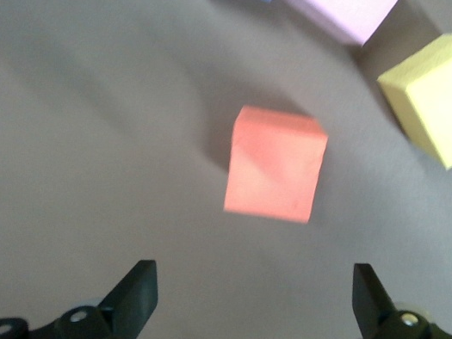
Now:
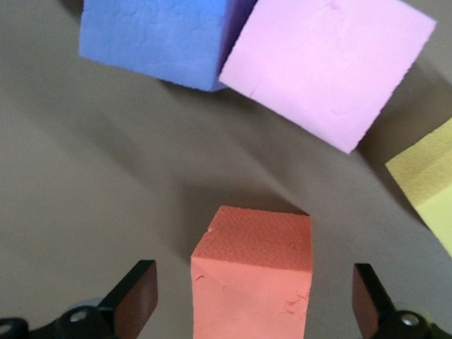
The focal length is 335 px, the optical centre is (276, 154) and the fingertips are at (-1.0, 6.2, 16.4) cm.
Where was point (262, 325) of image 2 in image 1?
[282, 184]
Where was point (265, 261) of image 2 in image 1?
[290, 130]
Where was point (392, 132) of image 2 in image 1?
[384, 52]
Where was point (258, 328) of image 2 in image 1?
[279, 186]
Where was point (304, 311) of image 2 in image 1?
[316, 172]
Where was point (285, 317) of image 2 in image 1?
[301, 177]
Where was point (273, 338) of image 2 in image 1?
[290, 195]
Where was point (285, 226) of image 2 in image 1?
[299, 119]
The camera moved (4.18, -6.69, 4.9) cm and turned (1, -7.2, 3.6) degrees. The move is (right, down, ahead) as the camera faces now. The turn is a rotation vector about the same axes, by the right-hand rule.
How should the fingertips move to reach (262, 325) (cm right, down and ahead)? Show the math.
Match in image 1: (282, 184)
Lens distortion: small
Corrected for the turn = (282, 184) rotated by (-1, 7.2, -3.6) degrees = (327, 188)
Parallax in y = 188 - 325 = -137 px
Pixels from centre = 188 - 154 = 34 px
Depth = (focal length * move down - pixels from centre * move ahead) / parallax = (335 * (-6.69) - 34 * 4.9) / (-137) = (-2241.15 - 166.6) / (-137) = -2407.75 / (-137) = 17.6 cm
Right of the camera = (x - centre x) * depth / focal length = (262 - 276) * 17.6 / 335 = -0.7 cm
Down from the camera = (y - centre y) * depth / focal length = (325 - 154) * 17.6 / 335 = 9.0 cm
Offset = (right, down, depth) - fingertips = (-0.7, 9.0, 17.6) - (-1.0, 6.2, 16.4) = (0.3, 2.8, 1.2) cm
If I closed now, would that point be between the fingertips? no
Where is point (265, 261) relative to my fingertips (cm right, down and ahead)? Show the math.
Match in image 1: (290, 130)
Lens distortion: small
Corrected for the turn = (290, 130) rotated by (-1, 7.2, -3.6) degrees = (331, 133)
Parallax in y = 133 - 261 = -128 px
Pixels from centre = 133 - 154 = -21 px
Depth = (focal length * move down - pixels from centre * move ahead) / parallax = (335 * (-6.69) - (-21) * 4.9) / (-128) = (-2241.15 - (-102.9)) / (-128) = -2138.25 / (-128) = 16.7 cm
Right of the camera = (x - centre x) * depth / focal length = (265 - 276) * 16.7 / 335 = -0.5 cm
Down from the camera = (y - centre y) * depth / focal length = (261 - 154) * 16.7 / 335 = 5.3 cm
Offset = (right, down, depth) - fingertips = (-0.5, 5.3, 16.7) - (-1.0, 6.2, 16.4) = (0.5, -0.9, 0.3) cm
If I closed now, would that point be between the fingertips? yes
